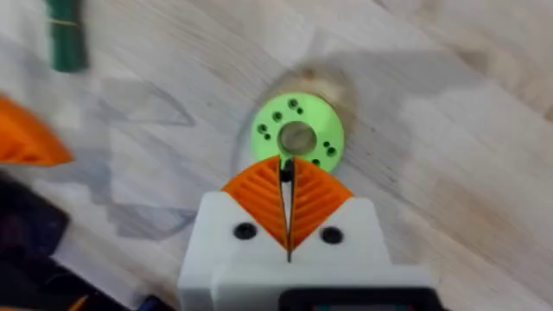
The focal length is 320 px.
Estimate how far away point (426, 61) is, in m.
0.290
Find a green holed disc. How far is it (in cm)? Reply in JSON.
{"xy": [295, 136], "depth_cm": 31.8}
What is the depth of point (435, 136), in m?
0.306
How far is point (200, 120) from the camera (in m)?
0.330
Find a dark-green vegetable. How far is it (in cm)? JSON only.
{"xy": [66, 39], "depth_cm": 30.6}
